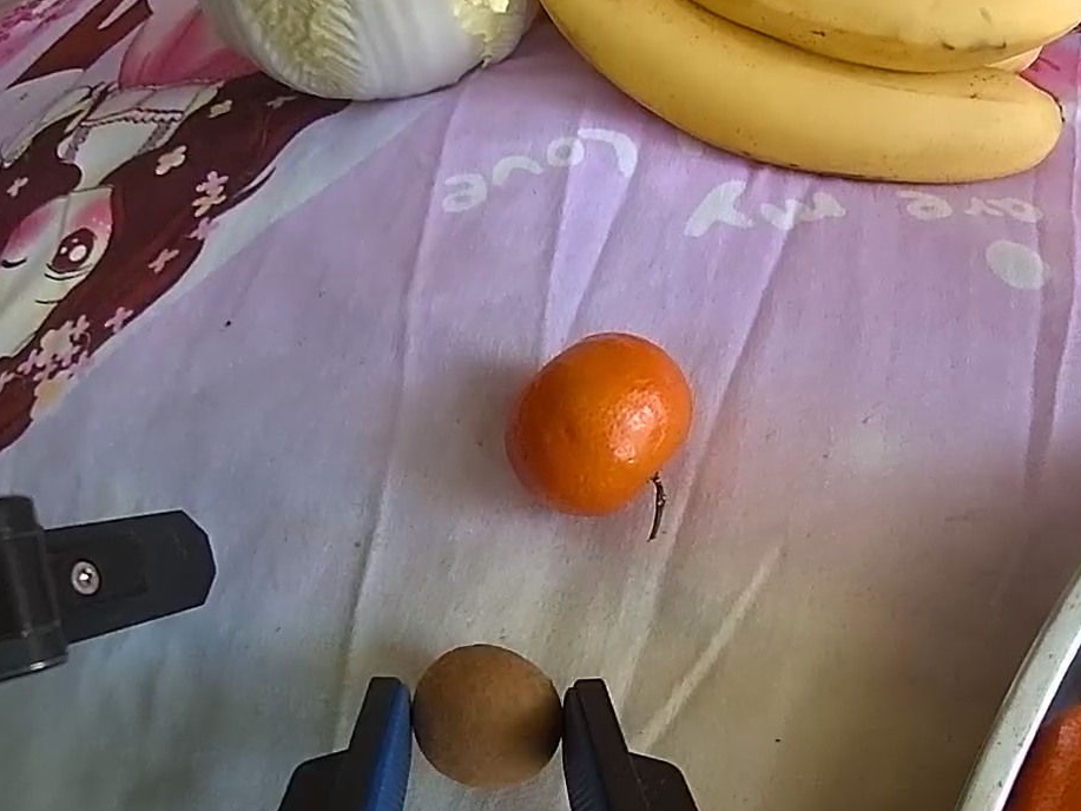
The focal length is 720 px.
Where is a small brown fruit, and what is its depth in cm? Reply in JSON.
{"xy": [486, 730], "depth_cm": 11.5}
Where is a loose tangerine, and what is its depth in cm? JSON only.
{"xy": [601, 423], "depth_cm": 12.6}
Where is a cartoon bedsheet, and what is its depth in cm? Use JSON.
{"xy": [819, 409], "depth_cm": 14.2}
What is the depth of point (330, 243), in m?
0.19
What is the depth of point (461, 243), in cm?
17.7
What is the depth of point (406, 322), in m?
0.17
